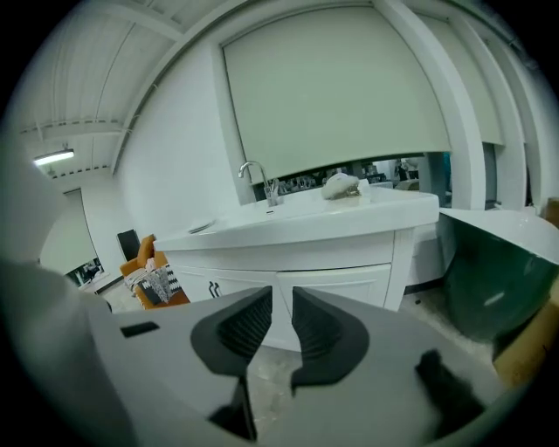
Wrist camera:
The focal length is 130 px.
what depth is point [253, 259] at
14.4 inches, roughly.

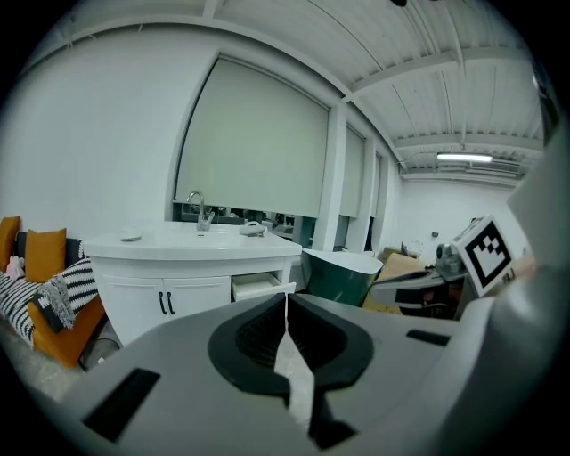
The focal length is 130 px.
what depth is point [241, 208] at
48.5 inches, roughly.

